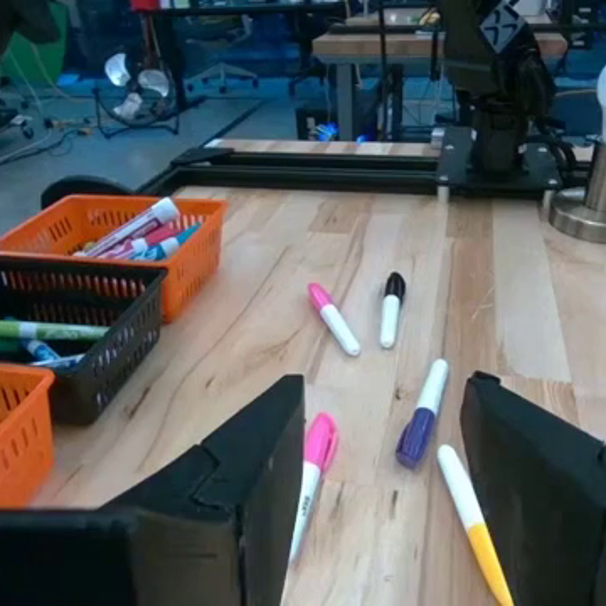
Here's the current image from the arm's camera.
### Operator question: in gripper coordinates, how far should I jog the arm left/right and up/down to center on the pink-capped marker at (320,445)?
left 19mm; down 107mm

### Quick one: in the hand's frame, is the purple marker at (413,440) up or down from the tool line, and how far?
down 105mm

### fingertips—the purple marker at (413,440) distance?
182mm

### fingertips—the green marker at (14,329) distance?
327mm

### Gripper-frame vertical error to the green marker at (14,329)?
down 77mm

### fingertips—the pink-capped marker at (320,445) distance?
180mm

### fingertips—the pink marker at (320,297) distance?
296mm

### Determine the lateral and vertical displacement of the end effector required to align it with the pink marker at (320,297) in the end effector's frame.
left 23mm; down 75mm

